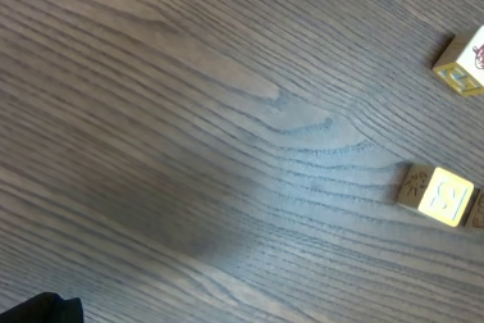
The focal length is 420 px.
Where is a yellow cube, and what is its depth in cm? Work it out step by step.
Location: (437, 194)
Edge pixels: (404, 179), (466, 205)
Apparent span = sqrt((466 - 404)^2 + (205 - 179)^2) = 67 px
Physical span ≈ 4.1 cm
Depth = focal length * physical span / apparent span = 420 * 4.1 / 67 = 25.7 cm
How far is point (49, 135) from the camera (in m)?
0.25
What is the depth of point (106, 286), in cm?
26.0
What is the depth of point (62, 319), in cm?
9.1
